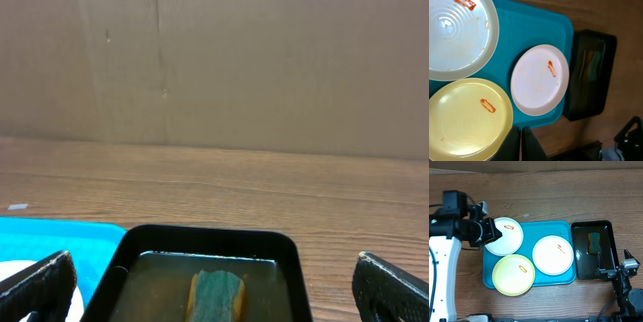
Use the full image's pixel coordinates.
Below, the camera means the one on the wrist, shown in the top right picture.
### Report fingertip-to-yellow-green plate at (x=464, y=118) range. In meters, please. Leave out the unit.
0.244

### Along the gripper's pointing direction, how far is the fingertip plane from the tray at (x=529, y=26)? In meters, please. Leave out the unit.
0.299

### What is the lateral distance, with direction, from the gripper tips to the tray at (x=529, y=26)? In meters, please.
right: 0.020

